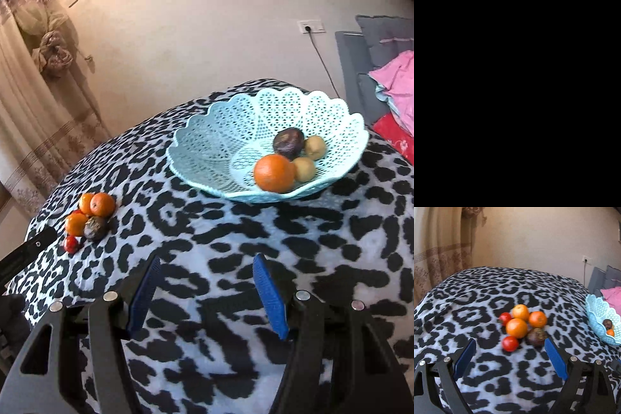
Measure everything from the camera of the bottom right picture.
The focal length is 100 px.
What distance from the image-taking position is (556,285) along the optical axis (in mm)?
407

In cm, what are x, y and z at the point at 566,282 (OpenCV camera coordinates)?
(26.4, -14.8, 46.8)

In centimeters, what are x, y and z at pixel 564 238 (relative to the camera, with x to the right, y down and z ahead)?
(59.6, -87.5, 85.8)

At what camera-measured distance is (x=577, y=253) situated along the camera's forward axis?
0.954m

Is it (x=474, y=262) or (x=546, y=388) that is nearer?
(x=546, y=388)

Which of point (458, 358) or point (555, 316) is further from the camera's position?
point (555, 316)

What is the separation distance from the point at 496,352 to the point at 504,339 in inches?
1.15

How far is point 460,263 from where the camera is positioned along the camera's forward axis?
0.744 m

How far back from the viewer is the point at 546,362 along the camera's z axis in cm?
15.4

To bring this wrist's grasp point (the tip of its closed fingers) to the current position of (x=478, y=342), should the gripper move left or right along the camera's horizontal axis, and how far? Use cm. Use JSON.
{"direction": "left", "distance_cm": 6.2}

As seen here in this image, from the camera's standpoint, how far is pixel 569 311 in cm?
27.4

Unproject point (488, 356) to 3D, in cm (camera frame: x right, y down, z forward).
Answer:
(-4.8, 7.8, 14.9)

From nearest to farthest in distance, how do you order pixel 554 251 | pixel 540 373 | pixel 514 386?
pixel 514 386 → pixel 540 373 → pixel 554 251

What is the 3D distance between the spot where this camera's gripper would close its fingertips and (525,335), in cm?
7.4

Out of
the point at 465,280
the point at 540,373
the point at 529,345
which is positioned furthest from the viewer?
the point at 465,280

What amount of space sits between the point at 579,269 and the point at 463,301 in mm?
1427

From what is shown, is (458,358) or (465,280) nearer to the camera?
(458,358)

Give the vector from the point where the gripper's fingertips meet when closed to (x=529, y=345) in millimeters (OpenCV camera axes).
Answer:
(34, 29, 50)

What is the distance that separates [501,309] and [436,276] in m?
0.563

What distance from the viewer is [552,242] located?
2.995 ft

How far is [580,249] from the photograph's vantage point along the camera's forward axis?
2.986 feet

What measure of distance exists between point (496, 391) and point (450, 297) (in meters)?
0.269

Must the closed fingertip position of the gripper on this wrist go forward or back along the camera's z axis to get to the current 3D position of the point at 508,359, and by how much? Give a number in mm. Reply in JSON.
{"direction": "forward", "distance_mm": 22}

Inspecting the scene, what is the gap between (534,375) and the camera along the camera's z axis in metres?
0.134

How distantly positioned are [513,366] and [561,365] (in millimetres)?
98

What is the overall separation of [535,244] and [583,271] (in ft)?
2.508

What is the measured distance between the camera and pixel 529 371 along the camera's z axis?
5.45 inches
